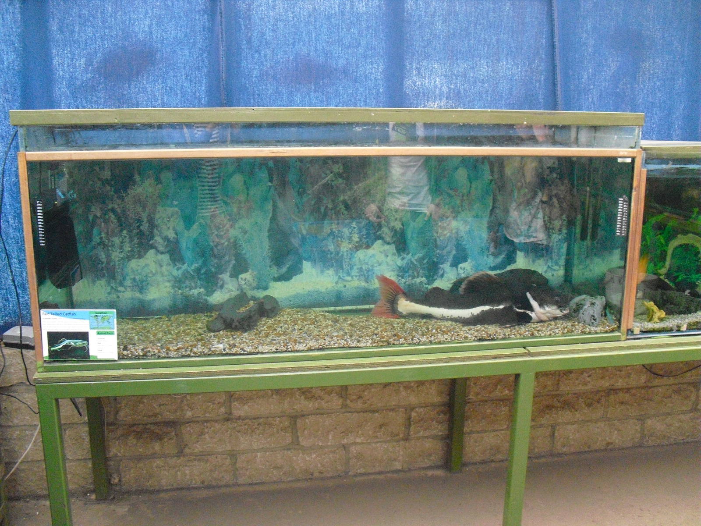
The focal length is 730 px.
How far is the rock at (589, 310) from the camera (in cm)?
246.9
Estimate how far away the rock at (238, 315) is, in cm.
240.9
